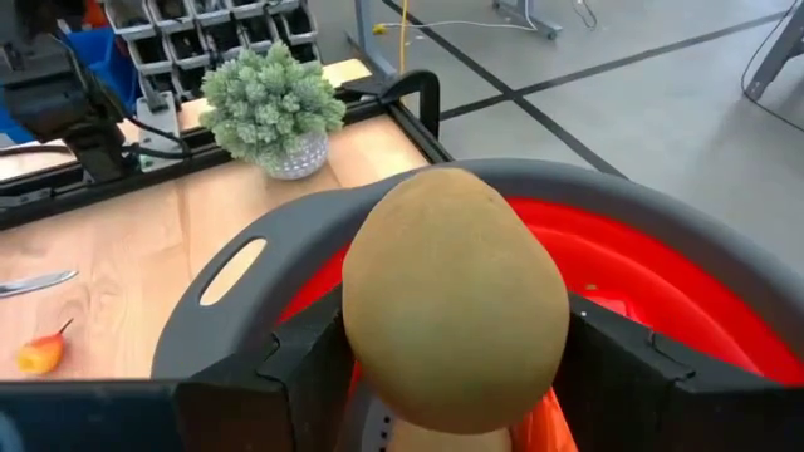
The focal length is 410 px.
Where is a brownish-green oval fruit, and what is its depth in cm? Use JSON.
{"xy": [456, 305], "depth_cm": 7.2}
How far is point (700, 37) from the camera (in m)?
2.615
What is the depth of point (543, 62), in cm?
246.7
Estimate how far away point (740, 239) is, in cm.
14.6
